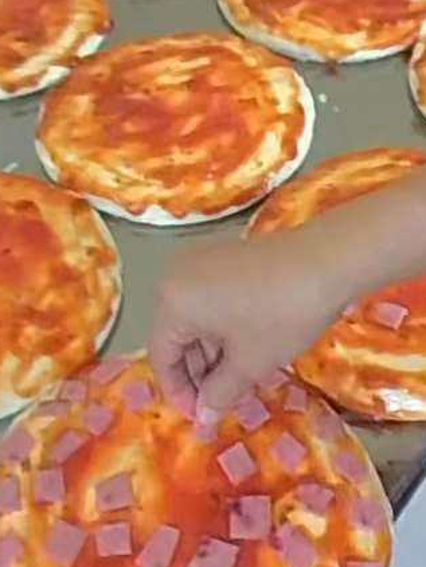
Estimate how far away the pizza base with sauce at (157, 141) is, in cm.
63.1
